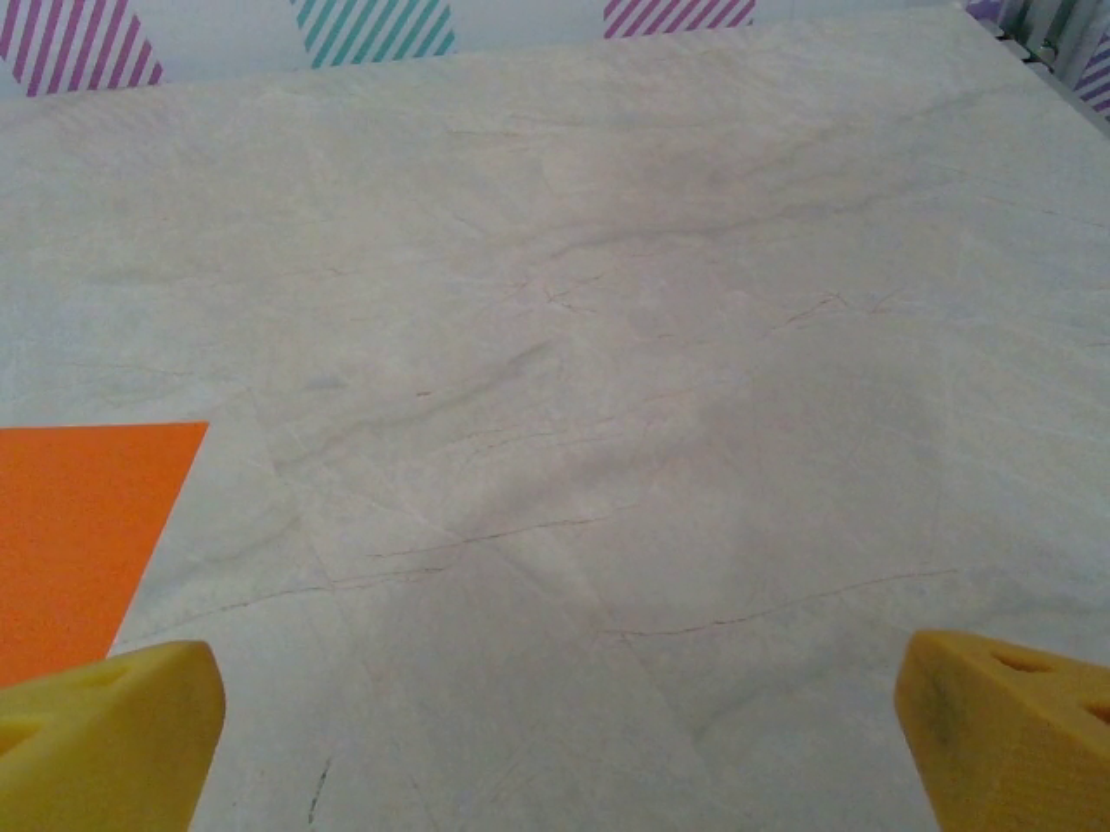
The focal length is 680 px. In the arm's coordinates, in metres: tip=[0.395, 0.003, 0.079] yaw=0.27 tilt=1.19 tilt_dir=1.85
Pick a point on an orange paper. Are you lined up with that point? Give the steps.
Orange paper: at (87, 493)
Spot straight below the gripper: (568, 797)
Error right in the image ≈ -0.142 m
Error up in the image ≈ 0.083 m
Image right, in the arm's axes = (cos(yaw), sin(yaw)) = (cos(0.27), sin(0.27)) = (0.964, 0.267)
Image up, in the arm's axes = (-sin(yaw), cos(yaw)) = (-0.267, 0.964)
Move = error right × image right + error up × image up = -0.142 × (0.964, 0.267) + 0.083 × (-0.267, 0.964) = (-0.159, 0.042) m
Target = tip + move = (0.395, 0.003) + (-0.159, 0.042) = (0.236, 0.045) m
Distance to move = √((-0.159)² + 0.042²) = 0.164 m
Lined up (within 0.02 m)? 0.164 ≥ 0.02, so no
